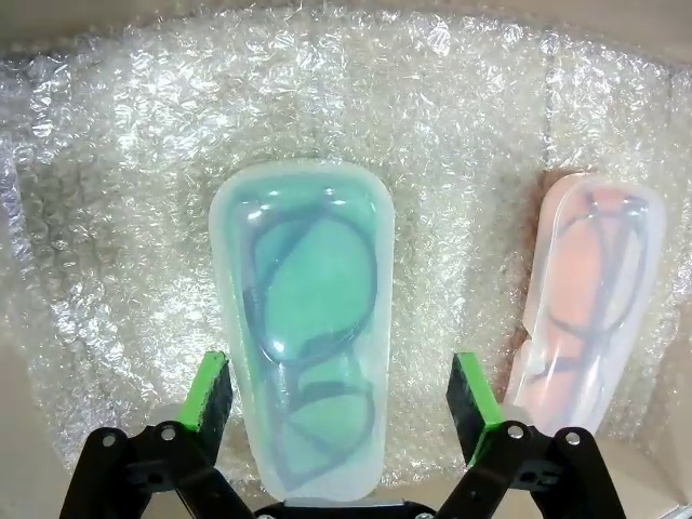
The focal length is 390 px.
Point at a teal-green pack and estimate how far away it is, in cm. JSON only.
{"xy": [306, 325], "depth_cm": 14.5}
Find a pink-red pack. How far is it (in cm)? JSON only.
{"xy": [589, 297], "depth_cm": 14.6}
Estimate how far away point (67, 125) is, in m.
0.127
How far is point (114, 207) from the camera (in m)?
0.141
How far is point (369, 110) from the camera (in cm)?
13.7
